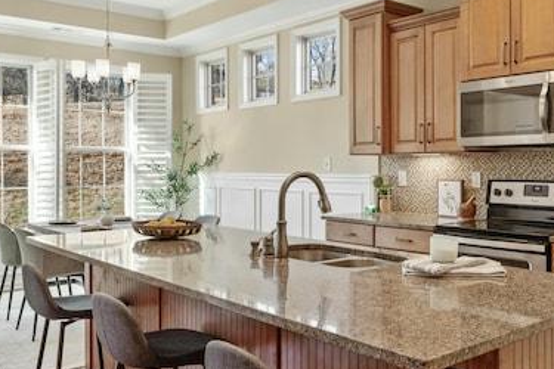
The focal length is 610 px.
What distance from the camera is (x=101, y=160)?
7.11m

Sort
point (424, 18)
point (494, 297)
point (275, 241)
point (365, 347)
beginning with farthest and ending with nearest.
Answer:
point (424, 18), point (275, 241), point (494, 297), point (365, 347)

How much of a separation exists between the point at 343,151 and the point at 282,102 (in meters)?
1.06

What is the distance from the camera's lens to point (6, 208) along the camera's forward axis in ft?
21.9

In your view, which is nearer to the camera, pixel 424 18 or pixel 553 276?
pixel 553 276

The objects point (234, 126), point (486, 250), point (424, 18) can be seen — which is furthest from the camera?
point (234, 126)

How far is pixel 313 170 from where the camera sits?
5602 mm

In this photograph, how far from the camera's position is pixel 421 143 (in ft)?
13.9

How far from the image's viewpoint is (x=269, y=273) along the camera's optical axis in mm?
2192

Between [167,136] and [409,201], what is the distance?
3.74m

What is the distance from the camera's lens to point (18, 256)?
5.27 m

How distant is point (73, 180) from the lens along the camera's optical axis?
691 cm

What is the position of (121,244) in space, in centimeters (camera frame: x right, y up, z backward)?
(-77, -30, -313)

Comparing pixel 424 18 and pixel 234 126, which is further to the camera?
pixel 234 126

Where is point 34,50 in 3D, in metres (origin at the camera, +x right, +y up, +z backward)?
(-2.54, 1.42, -6.70)

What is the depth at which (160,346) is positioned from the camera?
2278mm

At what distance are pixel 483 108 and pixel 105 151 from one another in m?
4.71

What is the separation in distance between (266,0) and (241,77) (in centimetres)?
135

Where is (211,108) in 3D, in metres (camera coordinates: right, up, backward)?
(-0.75, 0.89, -7.19)

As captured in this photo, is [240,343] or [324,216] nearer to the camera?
[240,343]

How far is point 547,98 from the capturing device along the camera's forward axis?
3312 mm

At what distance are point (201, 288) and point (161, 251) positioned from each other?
2.99 ft

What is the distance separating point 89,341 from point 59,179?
356cm
